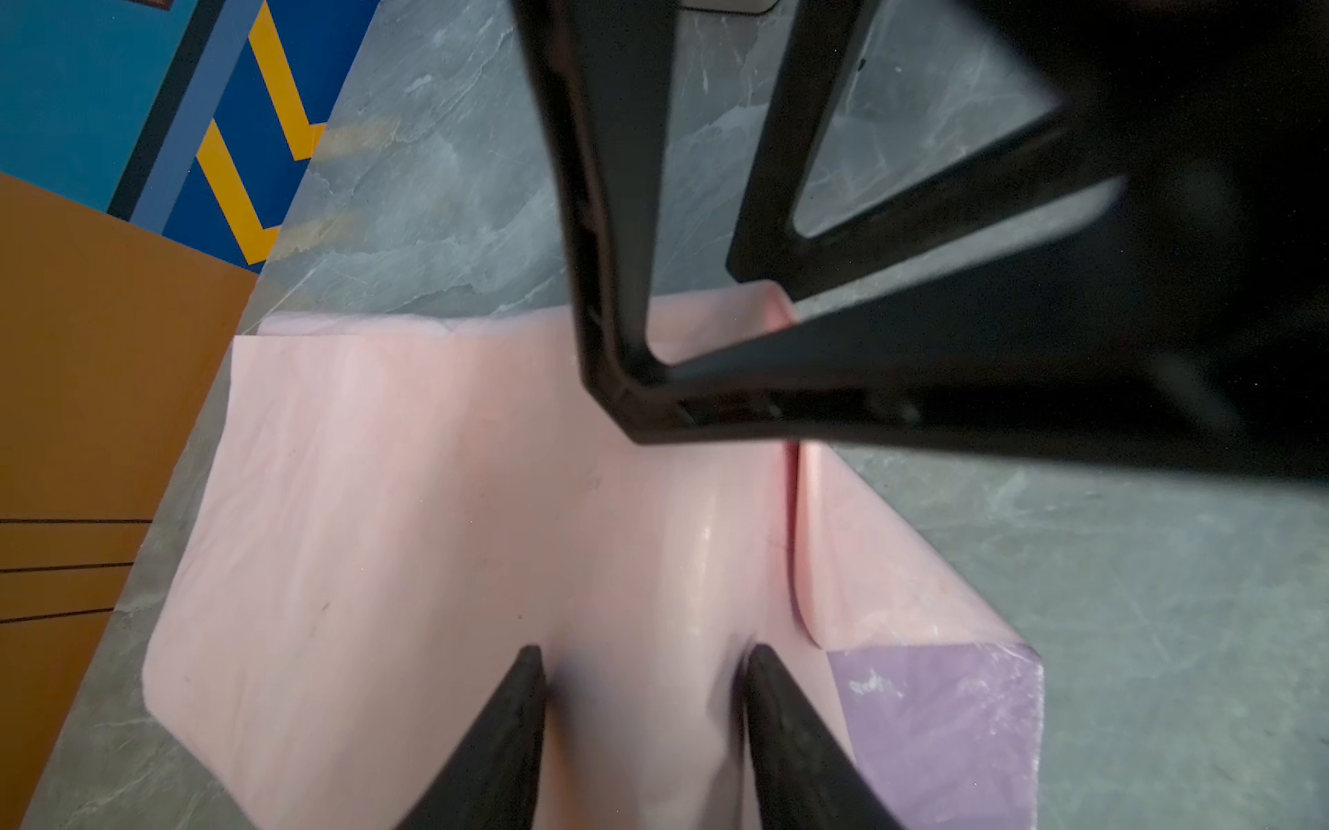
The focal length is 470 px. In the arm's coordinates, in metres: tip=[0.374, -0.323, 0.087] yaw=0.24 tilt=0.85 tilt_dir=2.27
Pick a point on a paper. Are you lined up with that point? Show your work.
Paper: at (431, 503)
Where the gripper would land if it went straight down: (644, 677)
Gap right in the image: about -0.056 m
Gap up in the image: about 0.034 m
Image right, in the arm's axes = (cos(yaw), sin(yaw)) = (cos(0.24), sin(0.24)) = (0.971, 0.238)
Image up, in the arm's axes = (-sin(yaw), cos(yaw)) = (-0.238, 0.971)
Move = gap right * image right + gap up * image up = -0.056 * (0.971, 0.238) + 0.034 * (-0.238, 0.971) = (-0.062, 0.020) m
Target = tip + move = (0.374, -0.323) + (-0.062, 0.020) = (0.312, -0.303) m
Length of the move = sqrt((-0.062)^2 + 0.020^2) = 0.065 m
Lined up (within 0.02 m)? 0.065 >= 0.02, so no
